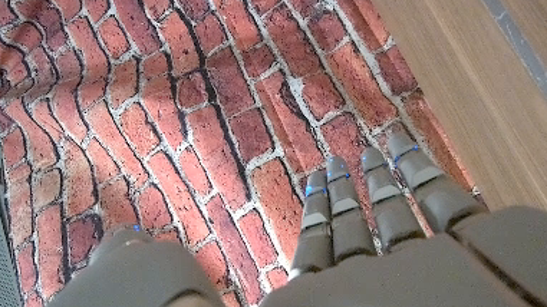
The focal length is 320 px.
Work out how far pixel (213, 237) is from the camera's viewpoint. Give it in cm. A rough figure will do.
around 60 centimeters
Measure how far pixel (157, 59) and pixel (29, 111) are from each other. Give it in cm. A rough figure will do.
around 31 centimeters
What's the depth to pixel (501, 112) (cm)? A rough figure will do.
around 31 centimeters
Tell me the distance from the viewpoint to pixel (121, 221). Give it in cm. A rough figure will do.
around 65 centimeters
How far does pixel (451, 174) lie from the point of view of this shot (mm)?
around 479 millimeters
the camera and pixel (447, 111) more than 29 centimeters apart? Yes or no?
yes
